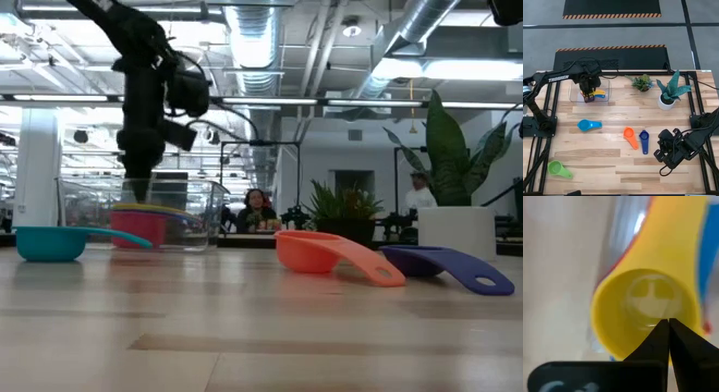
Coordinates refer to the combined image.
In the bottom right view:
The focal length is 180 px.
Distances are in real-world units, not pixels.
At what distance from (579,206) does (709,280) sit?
0.142 metres

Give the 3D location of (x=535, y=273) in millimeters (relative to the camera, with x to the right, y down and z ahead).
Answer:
(-89, -22, 204)

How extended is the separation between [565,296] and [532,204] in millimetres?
93

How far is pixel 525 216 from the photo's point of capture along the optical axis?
0.187m

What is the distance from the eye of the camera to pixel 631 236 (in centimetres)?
16.9

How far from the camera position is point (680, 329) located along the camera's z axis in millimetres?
83

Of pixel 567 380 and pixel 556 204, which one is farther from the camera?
pixel 556 204

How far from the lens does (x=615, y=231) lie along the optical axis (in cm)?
17.1

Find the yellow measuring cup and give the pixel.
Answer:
(647, 314)

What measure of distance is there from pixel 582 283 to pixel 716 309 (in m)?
0.143

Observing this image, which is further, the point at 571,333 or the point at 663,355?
the point at 571,333

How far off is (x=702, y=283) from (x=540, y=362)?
22.1 cm

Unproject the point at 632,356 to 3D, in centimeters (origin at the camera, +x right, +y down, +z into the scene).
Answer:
(0.4, 2.2, 6.1)

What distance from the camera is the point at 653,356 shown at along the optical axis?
0.195 feet

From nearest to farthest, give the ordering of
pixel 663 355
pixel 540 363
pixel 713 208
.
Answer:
pixel 663 355 < pixel 713 208 < pixel 540 363

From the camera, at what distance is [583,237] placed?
0.180 meters

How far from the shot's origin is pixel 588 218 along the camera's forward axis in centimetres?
17.3

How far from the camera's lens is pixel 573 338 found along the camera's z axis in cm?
21.9
